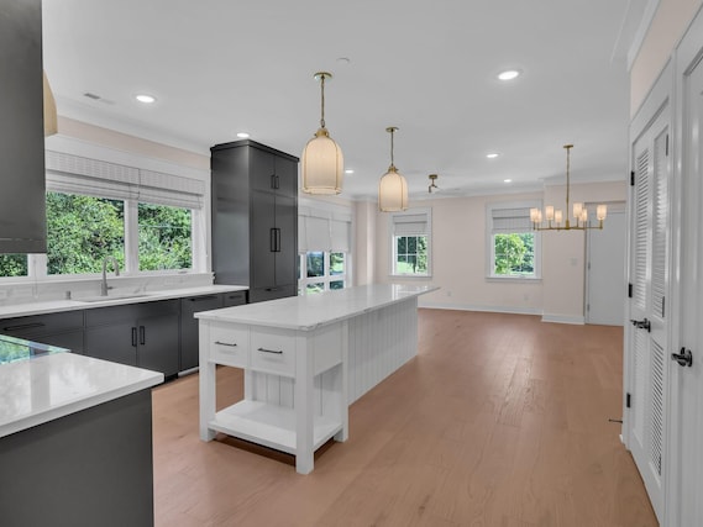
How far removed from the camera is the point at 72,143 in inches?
138

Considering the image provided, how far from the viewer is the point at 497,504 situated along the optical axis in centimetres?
202

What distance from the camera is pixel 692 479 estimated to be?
4.66ft

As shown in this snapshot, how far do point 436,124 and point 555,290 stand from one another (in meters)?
4.59

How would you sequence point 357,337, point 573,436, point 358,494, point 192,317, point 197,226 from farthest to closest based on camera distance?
point 197,226
point 192,317
point 357,337
point 573,436
point 358,494

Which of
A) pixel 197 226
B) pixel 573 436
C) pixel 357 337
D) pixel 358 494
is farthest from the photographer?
pixel 197 226

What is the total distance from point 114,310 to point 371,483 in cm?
256

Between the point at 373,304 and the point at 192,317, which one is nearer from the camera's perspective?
the point at 373,304

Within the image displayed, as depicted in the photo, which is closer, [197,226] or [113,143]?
[113,143]

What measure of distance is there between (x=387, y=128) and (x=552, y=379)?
3.07 m

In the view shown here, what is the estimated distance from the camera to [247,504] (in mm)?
1967

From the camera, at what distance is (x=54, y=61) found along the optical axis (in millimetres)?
2647

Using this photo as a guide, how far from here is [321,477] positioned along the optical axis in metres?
2.22

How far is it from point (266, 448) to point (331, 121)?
3.05 metres

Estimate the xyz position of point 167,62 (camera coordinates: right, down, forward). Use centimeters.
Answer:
(-129, -141, 274)

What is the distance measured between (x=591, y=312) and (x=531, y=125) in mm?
4295

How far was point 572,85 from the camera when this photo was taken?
130 inches

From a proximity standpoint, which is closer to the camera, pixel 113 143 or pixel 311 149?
pixel 311 149

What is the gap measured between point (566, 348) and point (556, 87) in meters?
3.45

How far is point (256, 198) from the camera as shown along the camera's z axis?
480 centimetres

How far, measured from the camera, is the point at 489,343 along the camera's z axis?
5577mm

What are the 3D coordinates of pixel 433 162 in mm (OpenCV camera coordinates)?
(1182, -1479, 5849)

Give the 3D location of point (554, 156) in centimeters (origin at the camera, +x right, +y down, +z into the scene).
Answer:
(278, -148, 559)
